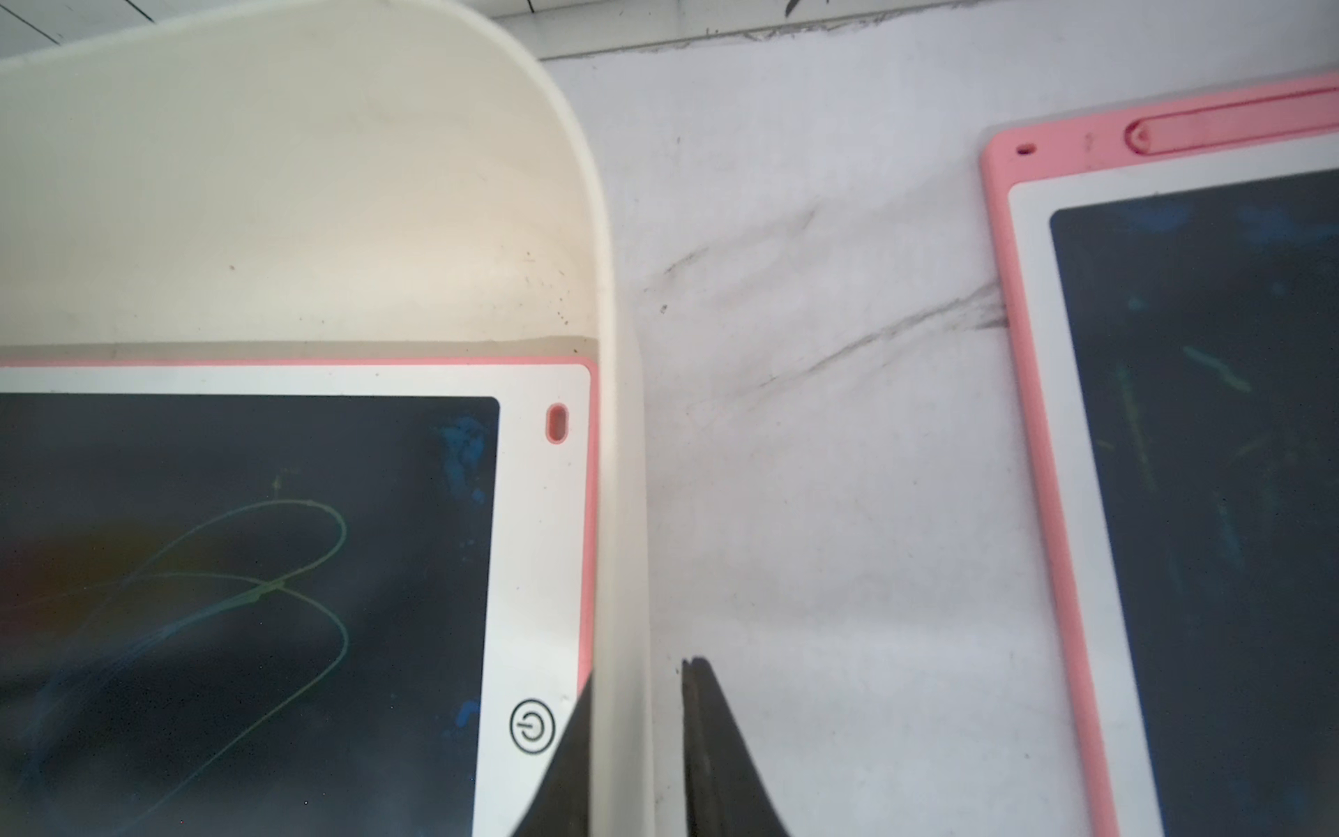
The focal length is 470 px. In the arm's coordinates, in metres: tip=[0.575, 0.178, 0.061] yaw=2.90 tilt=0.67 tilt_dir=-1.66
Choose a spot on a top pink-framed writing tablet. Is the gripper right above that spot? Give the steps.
Top pink-framed writing tablet: pixel (1164, 213)
Spot straight below the gripper: (668, 645)
Gap right in the picture: about 0.125 m
Gap up in the picture: about 0.101 m
Picture right, in the arm's axes = (cos(yaw), sin(yaw)) = (cos(2.90), sin(2.90)) = (-0.971, 0.239)
Picture up, in the arm's axes = (-sin(yaw), cos(yaw)) = (-0.239, -0.971)
Move = gap right * picture right + gap up * picture up = 0.125 * (-0.971, 0.239) + 0.101 * (-0.239, -0.971) = (-0.146, -0.068) m
New position = tip + move = (0.575, 0.178) + (-0.146, -0.068) = (0.429, 0.110) m
Length of the move = sqrt((-0.146)^2 + (-0.068)^2) = 0.161 m
Lined up (within 0.02 m)? 0.161 >= 0.02, so no
